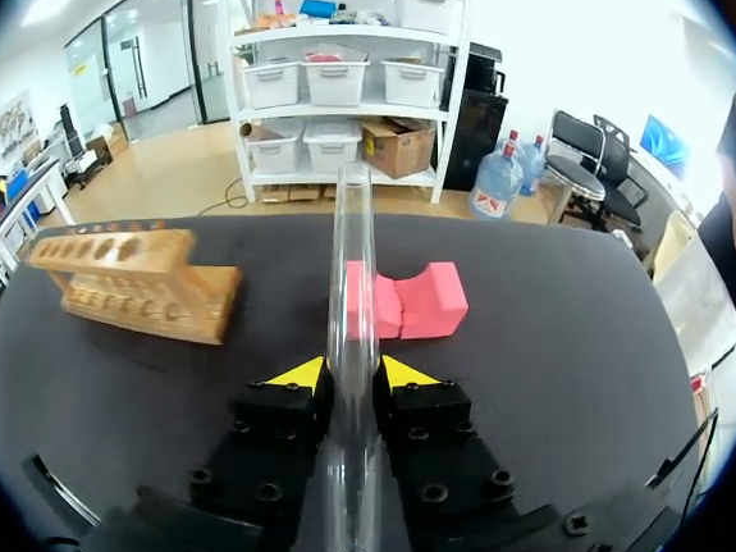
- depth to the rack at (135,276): 114 mm
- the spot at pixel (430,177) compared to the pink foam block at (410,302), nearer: The pink foam block at (410,302)
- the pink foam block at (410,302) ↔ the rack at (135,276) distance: 182 mm
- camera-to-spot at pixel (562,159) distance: 1036 mm
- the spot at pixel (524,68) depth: 1184 mm
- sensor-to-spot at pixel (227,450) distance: 57 mm
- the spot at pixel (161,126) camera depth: 2546 mm
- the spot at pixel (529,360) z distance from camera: 186 mm
